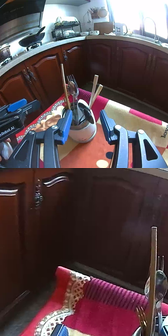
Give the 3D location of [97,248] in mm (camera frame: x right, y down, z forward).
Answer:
(84, -24, 1178)

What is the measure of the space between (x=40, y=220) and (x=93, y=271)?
1.859 feet

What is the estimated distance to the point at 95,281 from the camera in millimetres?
386

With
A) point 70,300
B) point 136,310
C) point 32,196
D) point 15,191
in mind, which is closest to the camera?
point 136,310

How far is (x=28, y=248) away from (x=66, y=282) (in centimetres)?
49.7

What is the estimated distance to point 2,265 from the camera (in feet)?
2.372

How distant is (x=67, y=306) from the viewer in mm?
387

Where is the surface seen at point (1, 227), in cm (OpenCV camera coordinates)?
(-31.1, -10.1, 66.1)

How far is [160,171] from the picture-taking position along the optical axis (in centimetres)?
79.0

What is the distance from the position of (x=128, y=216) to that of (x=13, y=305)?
74.5cm

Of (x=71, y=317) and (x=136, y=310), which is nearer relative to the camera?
(x=136, y=310)

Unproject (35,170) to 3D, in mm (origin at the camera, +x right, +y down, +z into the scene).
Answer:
(-203, -334, 698)

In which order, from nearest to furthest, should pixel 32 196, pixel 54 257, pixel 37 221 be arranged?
1. pixel 32 196
2. pixel 37 221
3. pixel 54 257

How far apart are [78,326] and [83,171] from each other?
0.893 metres

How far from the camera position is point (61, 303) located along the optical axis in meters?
0.398

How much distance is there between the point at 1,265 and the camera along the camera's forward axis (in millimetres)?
720

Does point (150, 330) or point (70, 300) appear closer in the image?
point (150, 330)

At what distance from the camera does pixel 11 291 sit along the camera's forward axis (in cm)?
81.9

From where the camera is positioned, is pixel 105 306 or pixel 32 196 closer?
pixel 105 306

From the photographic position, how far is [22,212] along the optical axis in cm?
73.3

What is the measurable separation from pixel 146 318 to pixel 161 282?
0.149 ft

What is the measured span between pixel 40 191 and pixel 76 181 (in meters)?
0.281

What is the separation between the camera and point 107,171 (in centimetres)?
94.2
